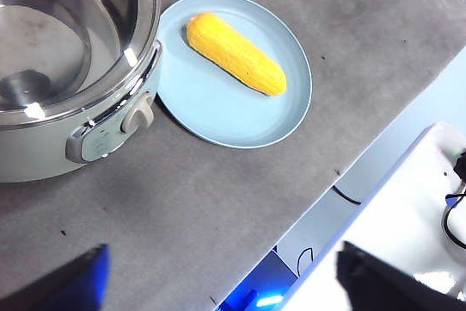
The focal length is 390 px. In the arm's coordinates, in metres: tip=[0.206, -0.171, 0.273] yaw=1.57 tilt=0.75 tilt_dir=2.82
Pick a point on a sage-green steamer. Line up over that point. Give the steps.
Sage-green steamer: pixel (20, 150)
Spot straight below the gripper: (149, 295)
Gap right in the picture ≈ -0.107 m
Gap up in the picture ≈ 0.095 m
Picture right, in the arm's axes = (cos(yaw), sin(yaw)) = (cos(1.57), sin(1.57)) = (0.001, 1.000)
Picture up, in the arm's axes = (-sin(yaw), cos(yaw)) = (-1.000, 0.001)
Move = gap right * picture right + gap up * picture up = -0.107 * (0.001, 1.000) + 0.095 * (-1.000, 0.001) = (-0.095, -0.107) m
Target = tip + move = (0.206, -0.171) + (-0.095, -0.107) = (0.111, -0.278) m
Distance to move = sqrt((-0.095)^2 + (-0.107)^2) = 0.143 m
Lined up already (within 0.02 m)? 0.143 >= 0.02, so no
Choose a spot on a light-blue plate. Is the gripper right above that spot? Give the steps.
Light-blue plate: pixel (217, 111)
Spot straight below the gripper: (149, 295)
Gap right in the picture ≈ 0.067 m
Gap up in the picture ≈ 0.202 m
Picture right, in the arm's axes = (cos(yaw), sin(yaw)) = (cos(1.57), sin(1.57)) = (0.001, 1.000)
Picture up, in the arm's axes = (-sin(yaw), cos(yaw)) = (-1.000, 0.001)
Move = gap right * picture right + gap up * picture up = 0.067 * (0.001, 1.000) + 0.202 * (-1.000, 0.001) = (-0.202, 0.067) m
Target = tip + move = (0.206, -0.171) + (-0.202, 0.067) = (0.004, -0.104) m
Distance to move = sqrt((-0.202)^2 + 0.067^2) = 0.213 m
Lined up (within 0.02 m)? 0.213 >= 0.02, so no
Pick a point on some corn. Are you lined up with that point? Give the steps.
Corn: pixel (236, 52)
Spot straight below the gripper: (149, 295)
Gap right in the picture ≈ 0.082 m
Gap up in the picture ≈ 0.265 m
Picture right, in the arm's axes = (cos(yaw), sin(yaw)) = (cos(1.57), sin(1.57)) = (0.001, 1.000)
Picture up, in the arm's axes = (-sin(yaw), cos(yaw)) = (-1.000, 0.001)
Move = gap right * picture right + gap up * picture up = 0.082 * (0.001, 1.000) + 0.265 * (-1.000, 0.001) = (-0.265, 0.082) m
Target = tip + move = (0.206, -0.171) + (-0.265, 0.082) = (-0.059, -0.089) m
Distance to move = sqrt((-0.265)^2 + 0.082^2) = 0.277 m
Lined up (within 0.02 m)? 0.277 >= 0.02, so no
